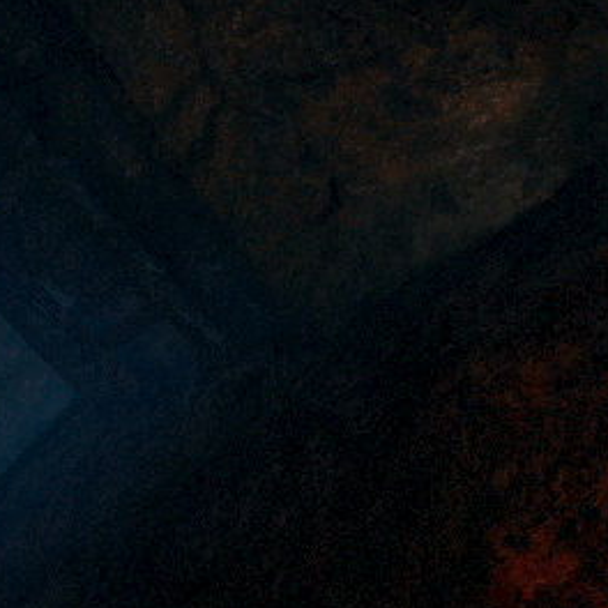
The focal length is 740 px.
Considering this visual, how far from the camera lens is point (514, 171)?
5222 mm

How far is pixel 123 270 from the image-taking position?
6979 millimetres

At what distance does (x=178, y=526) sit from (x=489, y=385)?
2.48 m

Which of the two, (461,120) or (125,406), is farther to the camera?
(125,406)

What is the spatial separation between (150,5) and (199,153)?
3.85 ft

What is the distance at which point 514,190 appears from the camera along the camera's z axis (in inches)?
208

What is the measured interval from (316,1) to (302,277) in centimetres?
201

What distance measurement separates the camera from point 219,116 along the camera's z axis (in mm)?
5767

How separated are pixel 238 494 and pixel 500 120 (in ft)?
9.43

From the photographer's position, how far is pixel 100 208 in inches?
268

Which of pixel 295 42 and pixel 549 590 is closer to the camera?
pixel 549 590

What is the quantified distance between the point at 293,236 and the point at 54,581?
137 inches

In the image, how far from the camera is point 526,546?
2668 mm

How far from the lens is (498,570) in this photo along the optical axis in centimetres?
264

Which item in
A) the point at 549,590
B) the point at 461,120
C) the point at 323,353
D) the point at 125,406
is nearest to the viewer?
the point at 549,590

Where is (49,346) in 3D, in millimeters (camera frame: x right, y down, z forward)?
(-3807, 635, 10444)

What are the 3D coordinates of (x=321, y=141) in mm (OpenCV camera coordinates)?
(75, -1177, 5606)

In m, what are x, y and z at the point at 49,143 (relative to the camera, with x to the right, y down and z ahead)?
(-2.63, -1.64, 7.28)

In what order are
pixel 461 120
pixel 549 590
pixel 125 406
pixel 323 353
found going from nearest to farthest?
pixel 549 590
pixel 461 120
pixel 323 353
pixel 125 406

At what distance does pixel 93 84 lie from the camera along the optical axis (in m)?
6.58

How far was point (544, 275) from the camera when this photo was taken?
4.27 meters

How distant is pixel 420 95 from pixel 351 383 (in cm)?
192
